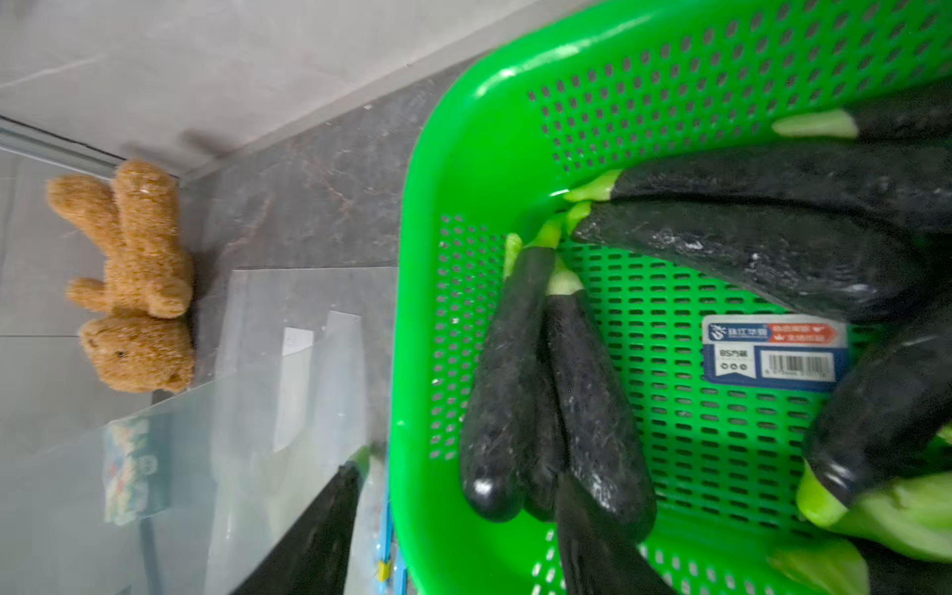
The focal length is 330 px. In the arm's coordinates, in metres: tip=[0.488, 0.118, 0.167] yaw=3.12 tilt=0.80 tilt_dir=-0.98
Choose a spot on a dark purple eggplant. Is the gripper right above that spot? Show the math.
Dark purple eggplant: at (834, 182)
Spot straight below the gripper: (561, 422)
Error right in the picture ≈ 0.119 m
Error up in the picture ≈ 0.102 m
Picture right, in the arm's axes = (cos(yaw), sin(yaw)) = (cos(3.12), sin(3.12)) = (-1.000, 0.022)
Picture up, in the arm's axes = (-sin(yaw), cos(yaw)) = (-0.022, -1.000)
Move = error right · picture right + error up · picture up = 0.119 · (-1.000, 0.022) + 0.102 · (-0.022, -1.000) = (-0.121, -0.099) m
Target = tip + move = (0.488, 0.118) + (-0.121, -0.099) = (0.367, 0.019) m
Distance to move = √((-0.121)² + (-0.099)²) = 0.156 m
Lined up (within 0.02 m)? 0.156 ≥ 0.02, so no
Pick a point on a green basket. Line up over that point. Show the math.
Green basket: at (646, 79)
Spot straight below the gripper: (561, 422)
Error right in the picture ≈ 0.055 m
Error up in the picture ≈ 0.149 m
Picture right, in the arm's axes = (cos(yaw), sin(yaw)) = (cos(3.12), sin(3.12)) = (-1.000, 0.022)
Picture up, in the arm's axes = (-sin(yaw), cos(yaw)) = (-0.022, -1.000)
Move = error right · picture right + error up · picture up = 0.055 · (-1.000, 0.022) + 0.149 · (-0.022, -1.000) = (-0.058, -0.148) m
Target = tip + move = (0.488, 0.118) + (-0.058, -0.148) = (0.430, -0.030) m
Distance to move = √((-0.058)² + (-0.148)²) = 0.159 m
Lined up already (within 0.02 m)? 0.159 ≥ 0.02, so no
